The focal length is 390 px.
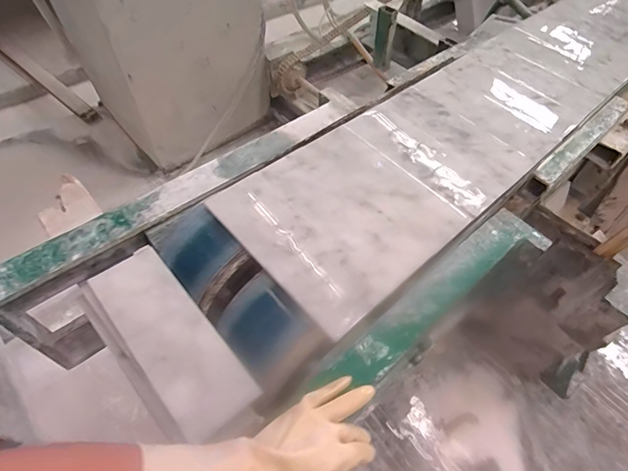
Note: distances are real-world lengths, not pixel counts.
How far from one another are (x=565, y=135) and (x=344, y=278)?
0.54 m

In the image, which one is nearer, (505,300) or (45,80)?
(505,300)

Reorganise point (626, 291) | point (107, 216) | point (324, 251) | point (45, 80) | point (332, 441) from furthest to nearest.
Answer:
point (45, 80) → point (626, 291) → point (107, 216) → point (324, 251) → point (332, 441)

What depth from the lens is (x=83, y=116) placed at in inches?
72.49

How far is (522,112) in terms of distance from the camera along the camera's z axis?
0.76 metres

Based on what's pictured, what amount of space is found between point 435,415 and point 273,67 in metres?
1.38

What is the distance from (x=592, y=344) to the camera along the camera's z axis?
2.975 feet

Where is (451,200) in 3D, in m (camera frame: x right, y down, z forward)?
(0.231, -0.058, 0.636)

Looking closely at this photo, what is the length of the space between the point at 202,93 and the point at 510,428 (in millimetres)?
1578

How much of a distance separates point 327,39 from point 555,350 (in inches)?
53.41

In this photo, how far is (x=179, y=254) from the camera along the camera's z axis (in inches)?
25.01

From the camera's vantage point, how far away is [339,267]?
573mm

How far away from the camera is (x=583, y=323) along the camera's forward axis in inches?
34.30

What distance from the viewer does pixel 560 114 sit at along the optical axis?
74.9 centimetres

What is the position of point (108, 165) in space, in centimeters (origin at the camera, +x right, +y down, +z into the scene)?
(-84.6, -29.2, 173.3)

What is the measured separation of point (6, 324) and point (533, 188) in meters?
0.88

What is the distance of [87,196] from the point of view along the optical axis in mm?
809

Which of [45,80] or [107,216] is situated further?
[45,80]

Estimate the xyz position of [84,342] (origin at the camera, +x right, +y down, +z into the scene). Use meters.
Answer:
(-0.407, 0.193, 0.749)

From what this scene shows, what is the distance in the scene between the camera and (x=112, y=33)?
1.28 metres

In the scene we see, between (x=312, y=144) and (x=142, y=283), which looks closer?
(x=142, y=283)

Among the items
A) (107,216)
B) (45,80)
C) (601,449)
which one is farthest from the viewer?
(45,80)

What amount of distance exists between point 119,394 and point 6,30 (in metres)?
1.72
